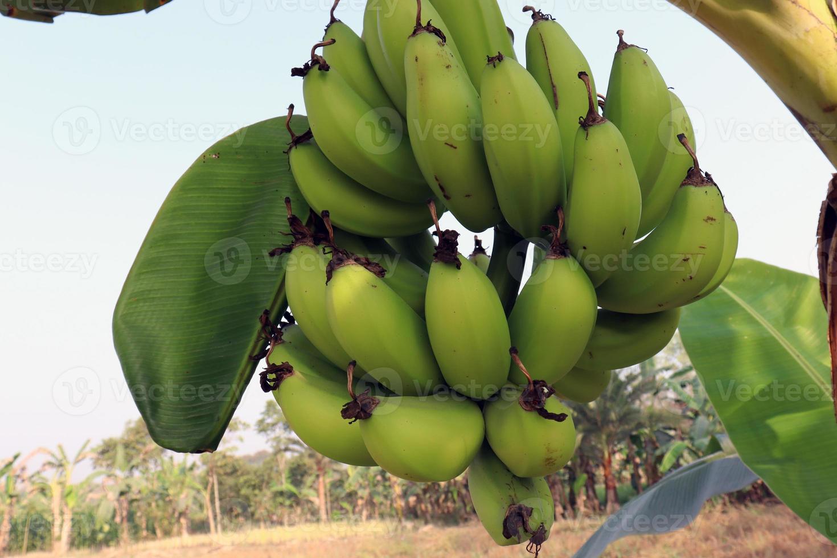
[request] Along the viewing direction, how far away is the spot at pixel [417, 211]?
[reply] about 52.0 cm
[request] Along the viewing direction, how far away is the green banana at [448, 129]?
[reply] about 44.0 cm
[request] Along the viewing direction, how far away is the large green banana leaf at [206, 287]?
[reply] about 52.7 cm
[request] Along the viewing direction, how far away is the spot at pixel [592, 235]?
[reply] about 43.6 cm
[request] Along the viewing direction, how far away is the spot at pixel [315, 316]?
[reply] about 47.4 cm
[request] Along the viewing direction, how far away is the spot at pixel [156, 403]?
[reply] about 50.1 cm
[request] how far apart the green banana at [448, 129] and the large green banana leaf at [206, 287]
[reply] about 19.4 cm
